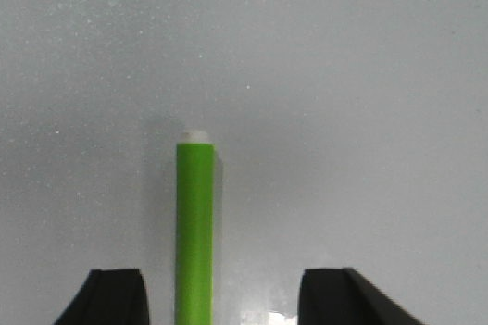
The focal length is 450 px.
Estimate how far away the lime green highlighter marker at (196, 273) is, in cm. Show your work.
Real size ≈ 1.5 cm
Edges: (175, 273), (212, 273)
Size in pixels = 212 - 175 = 37 px
Distance from the camera = focal length · real size / size in pixels = 450 · 1.5 / 37 = 18.2 cm
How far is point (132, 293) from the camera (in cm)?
9.9
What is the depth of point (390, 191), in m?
0.202
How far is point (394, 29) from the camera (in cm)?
20.3
